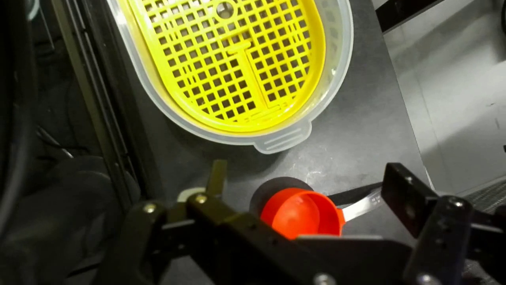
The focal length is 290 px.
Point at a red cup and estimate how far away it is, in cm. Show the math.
Pixel: (301, 212)
Endpoints: (260, 216), (340, 209)
Size in pixels = √((340 - 260)² + (216 - 209)²) = 80 px
True size ≈ 7.7 cm
Depth = focal length × true size / size in pixels = 290 × 7.7 / 80 = 27.9 cm
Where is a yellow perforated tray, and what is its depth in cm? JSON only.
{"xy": [236, 50], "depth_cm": 27.8}
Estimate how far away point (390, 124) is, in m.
0.31
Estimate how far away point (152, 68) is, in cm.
25.6
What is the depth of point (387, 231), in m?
0.32
